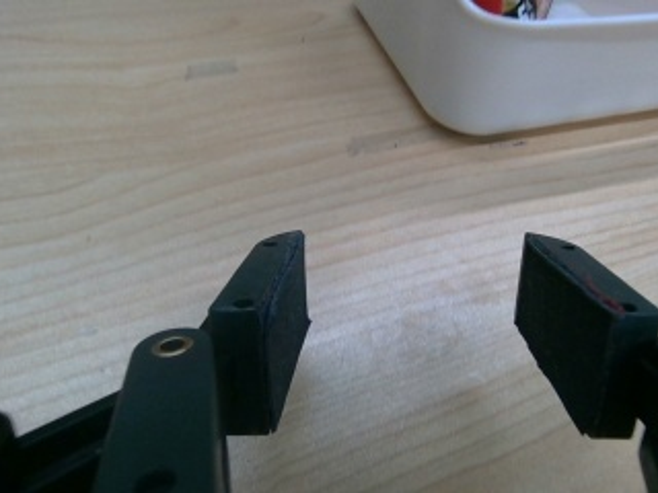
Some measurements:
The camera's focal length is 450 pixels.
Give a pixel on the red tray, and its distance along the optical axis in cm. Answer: Not in view.
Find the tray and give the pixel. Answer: (x=570, y=70)
